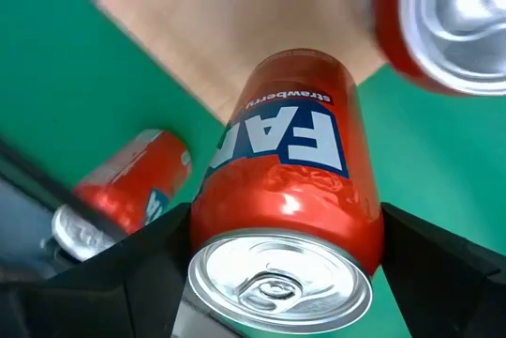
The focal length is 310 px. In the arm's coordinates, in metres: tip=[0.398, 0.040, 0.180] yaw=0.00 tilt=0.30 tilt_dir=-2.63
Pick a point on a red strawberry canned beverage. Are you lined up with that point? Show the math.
Red strawberry canned beverage: pixel (282, 178)
Spot straight below the gripper: (290, 218)
Gap right in the image: about -0.001 m
Gap up in the image: about 0.024 m
Image right, in the arm's axes = (cos(yaw), sin(yaw)) = (cos(0.00), sin(0.00)) = (1.000, 0.000)
Image up, in the arm's axes = (-sin(yaw), cos(yaw)) = (0.000, 1.000)
Move = gap right * image right + gap up * image up = -0.001 * (1.000, 0.000) + 0.024 * (0.000, 1.000) = (-0.001, 0.024) m
New position = tip + move = (0.398, 0.040) + (-0.001, 0.024) = (0.397, 0.064) m
Distance to move = sqrt((-0.001)^2 + 0.024^2) = 0.024 m
Lined up (within 0.02 m)? 0.024 >= 0.02, so no
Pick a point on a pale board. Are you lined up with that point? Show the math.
Pale board: pixel (273, 38)
Spot straight below the gripper: (290, 218)
Gap right in the image: about -0.038 m
Gap up in the image: about 0.045 m
Image right, in the arm's axes = (cos(yaw), sin(yaw)) = (cos(0.00), sin(0.00)) = (1.000, 0.000)
Image up, in the arm's axes = (-sin(yaw), cos(yaw)) = (0.000, 1.000)
Move = gap right * image right + gap up * image up = -0.038 * (1.000, 0.000) + 0.045 * (0.000, 1.000) = (-0.038, 0.045) m
New position = tip + move = (0.398, 0.040) + (-0.038, 0.045) = (0.360, 0.085) m
Distance to move = sqrt((-0.038)^2 + 0.045^2) = 0.059 m
Lined up (within 0.02 m)? 0.059 >= 0.02, so no
